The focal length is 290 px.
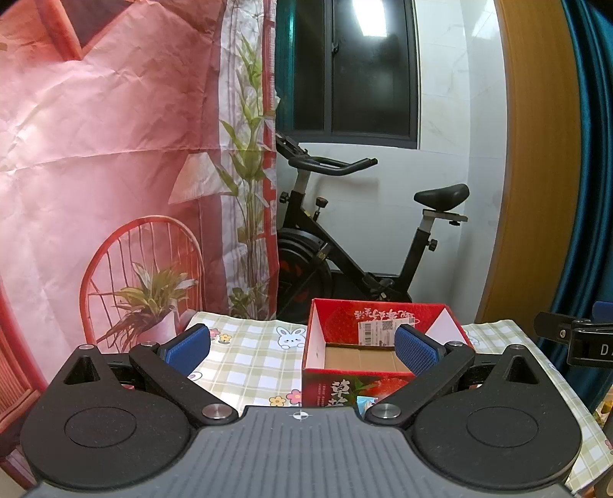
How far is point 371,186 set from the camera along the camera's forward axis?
145.0 cm

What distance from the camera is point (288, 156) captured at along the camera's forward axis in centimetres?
115.2

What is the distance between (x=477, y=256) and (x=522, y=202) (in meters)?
0.43

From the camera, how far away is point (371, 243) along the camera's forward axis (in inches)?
60.49

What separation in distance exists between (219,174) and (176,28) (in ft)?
1.48

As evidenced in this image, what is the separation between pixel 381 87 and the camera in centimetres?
137.1

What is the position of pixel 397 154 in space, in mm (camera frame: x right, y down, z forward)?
(497, -538, 1359)

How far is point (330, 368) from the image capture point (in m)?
0.58

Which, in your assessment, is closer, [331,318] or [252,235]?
[331,318]

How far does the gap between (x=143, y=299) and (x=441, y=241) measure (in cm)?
141.8

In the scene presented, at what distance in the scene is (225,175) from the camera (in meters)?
0.83

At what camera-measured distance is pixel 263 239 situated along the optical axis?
3.715 feet

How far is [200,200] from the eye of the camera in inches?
29.01

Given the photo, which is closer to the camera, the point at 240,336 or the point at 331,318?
the point at 331,318

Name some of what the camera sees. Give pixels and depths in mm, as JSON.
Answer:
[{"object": "exercise bike", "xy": [337, 254], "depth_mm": 1328}, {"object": "open red cardboard box", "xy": [377, 337], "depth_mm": 626}, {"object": "pink printed backdrop", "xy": [115, 153], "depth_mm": 443}, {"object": "checked tablecloth", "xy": [253, 356], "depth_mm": 617}]

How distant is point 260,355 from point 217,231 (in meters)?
0.41

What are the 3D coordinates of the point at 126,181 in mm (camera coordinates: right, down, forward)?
(-351, -156, 485)
